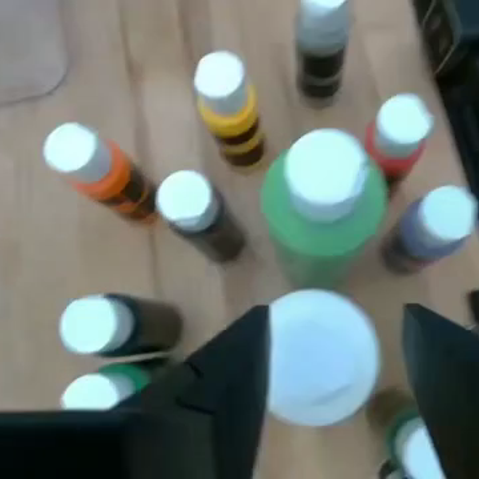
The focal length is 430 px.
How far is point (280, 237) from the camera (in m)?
0.172
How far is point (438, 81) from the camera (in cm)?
33.3
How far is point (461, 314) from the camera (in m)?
0.300
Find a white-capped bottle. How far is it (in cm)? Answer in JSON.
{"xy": [321, 359], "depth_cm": 14.1}
